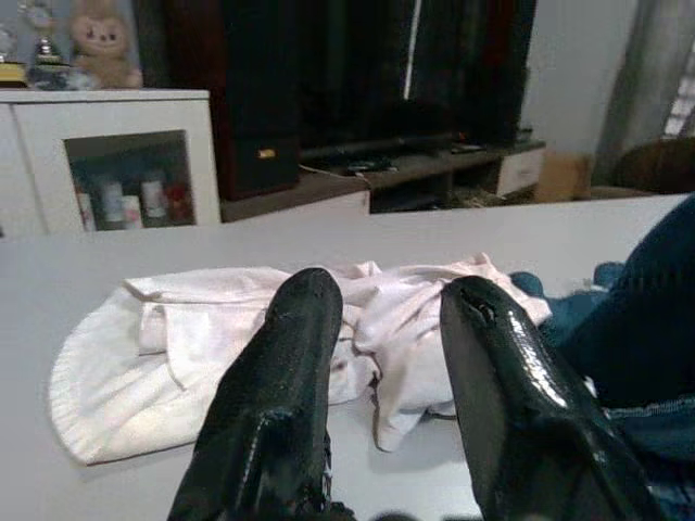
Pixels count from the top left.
From where the picture was taken, pixel (483, 312) is about 7.8 centimetres away.
Looking through the camera, pixel (191, 218) is about 101.2 centimetres away.
The direct distance between pixel (24, 47) and pixel (191, 218) works out to 48.4 centimetres.
Of pixel (24, 47) and pixel (380, 295), the one farther from the camera is pixel (24, 47).
From pixel (288, 301) to pixel (551, 366) it is 4.6 centimetres.
Pixel (386, 394) sits 25.3 centimetres from the camera.
As far as I can tell, pixel (288, 301) is 8.4 centimetres from the camera.
